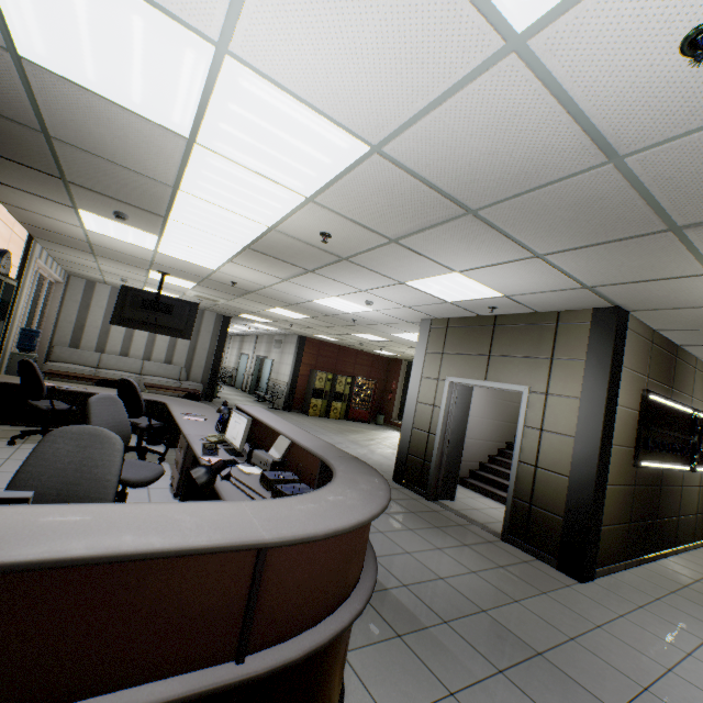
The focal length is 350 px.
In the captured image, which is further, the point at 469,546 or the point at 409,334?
the point at 409,334

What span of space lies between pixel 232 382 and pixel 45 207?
18421 millimetres

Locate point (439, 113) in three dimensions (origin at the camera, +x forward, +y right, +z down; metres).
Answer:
(1.93, 0.49, -1.30)

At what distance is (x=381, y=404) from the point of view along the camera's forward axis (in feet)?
57.5

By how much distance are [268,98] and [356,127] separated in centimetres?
54

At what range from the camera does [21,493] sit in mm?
1139

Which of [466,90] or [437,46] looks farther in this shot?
[466,90]

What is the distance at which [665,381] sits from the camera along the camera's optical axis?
209 inches

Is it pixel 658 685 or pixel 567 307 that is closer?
pixel 658 685

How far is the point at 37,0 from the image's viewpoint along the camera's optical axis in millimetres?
1722

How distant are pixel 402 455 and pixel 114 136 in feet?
20.4

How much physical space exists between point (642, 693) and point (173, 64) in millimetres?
5057

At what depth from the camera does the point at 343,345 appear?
52.6 ft

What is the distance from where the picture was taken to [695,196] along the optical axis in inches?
85.6

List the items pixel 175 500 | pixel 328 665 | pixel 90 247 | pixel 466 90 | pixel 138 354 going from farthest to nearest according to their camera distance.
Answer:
pixel 138 354 > pixel 90 247 > pixel 175 500 > pixel 466 90 > pixel 328 665

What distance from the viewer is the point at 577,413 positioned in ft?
14.7

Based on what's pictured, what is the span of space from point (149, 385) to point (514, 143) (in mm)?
10890

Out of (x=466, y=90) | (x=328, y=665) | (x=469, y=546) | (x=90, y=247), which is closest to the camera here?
(x=328, y=665)

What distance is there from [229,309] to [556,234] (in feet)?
33.6

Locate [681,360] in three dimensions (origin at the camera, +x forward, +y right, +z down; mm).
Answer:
(5660, 5315, 150)

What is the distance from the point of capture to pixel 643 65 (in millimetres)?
1473

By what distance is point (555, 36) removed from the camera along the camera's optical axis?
56.2 inches

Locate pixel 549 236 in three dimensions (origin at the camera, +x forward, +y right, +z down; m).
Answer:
(2.99, 1.69, -0.98)
